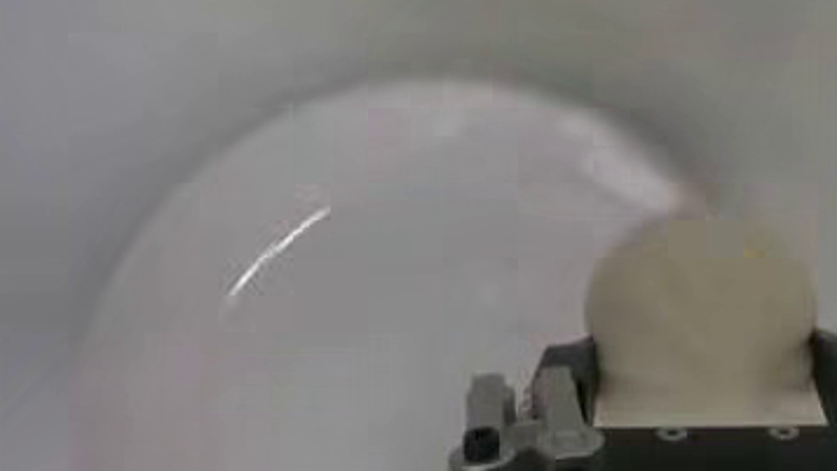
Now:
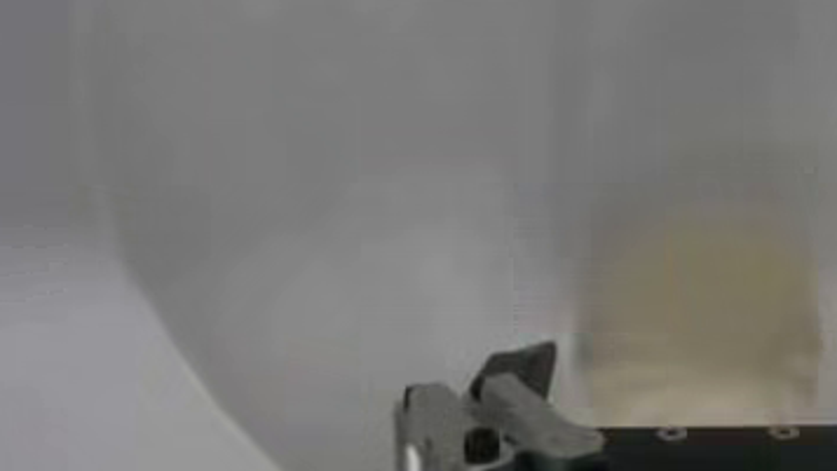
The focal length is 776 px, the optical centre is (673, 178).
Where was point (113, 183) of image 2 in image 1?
out of view
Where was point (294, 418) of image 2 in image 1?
out of view
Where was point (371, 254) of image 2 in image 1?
out of view
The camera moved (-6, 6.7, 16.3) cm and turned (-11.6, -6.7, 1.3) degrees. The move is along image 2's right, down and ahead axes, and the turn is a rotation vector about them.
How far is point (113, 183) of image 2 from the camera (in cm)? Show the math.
In image 1: out of view, so can't triangulate
Depth ≈ 19.5 cm
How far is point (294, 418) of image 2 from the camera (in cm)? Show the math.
In image 1: out of view, so can't triangulate
Depth ≈ 22.0 cm
